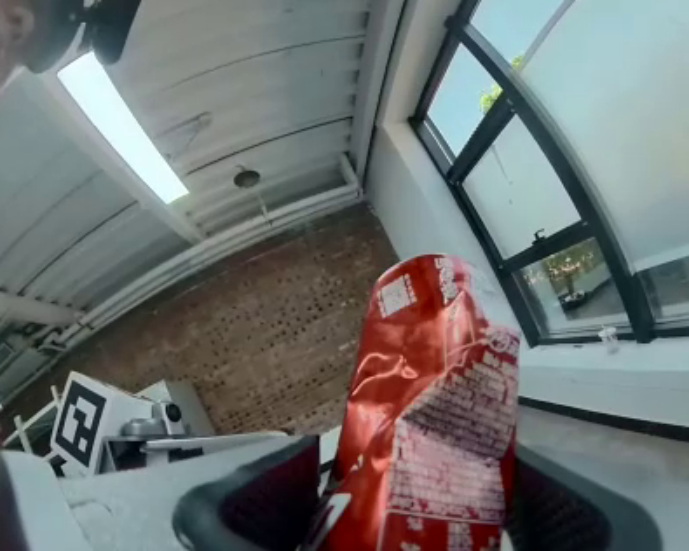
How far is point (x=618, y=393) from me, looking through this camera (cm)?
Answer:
71.7
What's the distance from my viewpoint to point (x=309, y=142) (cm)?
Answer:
235.4
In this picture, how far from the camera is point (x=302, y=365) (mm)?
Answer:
2555
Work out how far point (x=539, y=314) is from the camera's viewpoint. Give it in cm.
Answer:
151.0
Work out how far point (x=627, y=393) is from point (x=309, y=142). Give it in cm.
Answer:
284.9
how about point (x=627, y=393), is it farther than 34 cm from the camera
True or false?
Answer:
true
